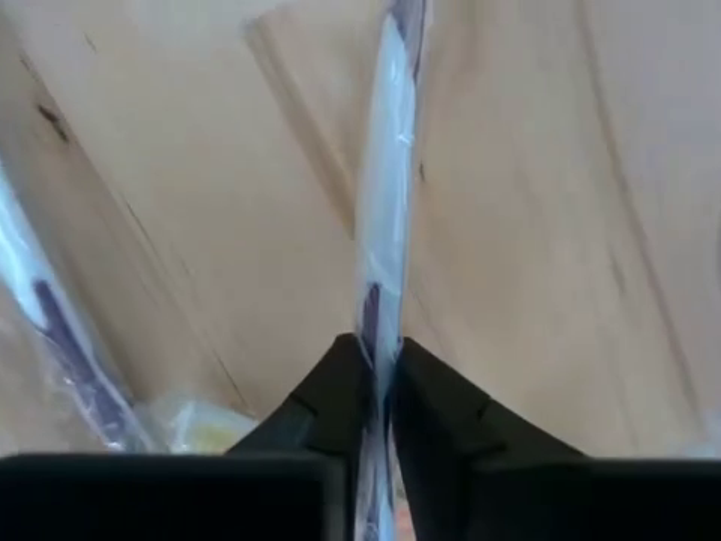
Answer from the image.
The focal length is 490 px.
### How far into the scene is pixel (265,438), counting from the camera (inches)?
roughly 2.4 in

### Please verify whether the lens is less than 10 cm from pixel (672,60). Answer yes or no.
no

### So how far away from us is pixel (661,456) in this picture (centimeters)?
roughly 15.0 cm

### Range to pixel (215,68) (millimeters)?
roughly 117 mm

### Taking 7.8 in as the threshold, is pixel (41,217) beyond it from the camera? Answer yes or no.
no

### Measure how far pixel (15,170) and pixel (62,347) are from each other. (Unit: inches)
roughly 1.9 in

